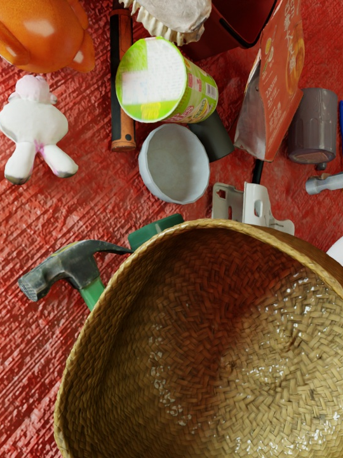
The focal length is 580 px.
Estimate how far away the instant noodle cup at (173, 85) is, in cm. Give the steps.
Opposite edges: (115, 87), (217, 87)
Actual size ≈ 12.7 cm
Apparent size = 217 - 115 = 102 px
Distance = focal length * actual size / apparent size = 580 * 12.7 / 102 = 72.2 cm
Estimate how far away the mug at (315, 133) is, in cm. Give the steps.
Opposite edges: (326, 89), (317, 169)
Actual size ≈ 13.7 cm
Apparent size = sqrt((326 - 317)^2 + (169 - 89)^2) = 81 px
Distance = focal length * actual size / apparent size = 580 * 13.7 / 81 = 98.1 cm
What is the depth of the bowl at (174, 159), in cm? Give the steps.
Opposite edges: (175, 123), (175, 203)
Actual size ≈ 10.4 cm
Apparent size = 203 - 123 = 80 px
Distance = focal length * actual size / apparent size = 580 * 10.4 / 80 = 75.4 cm
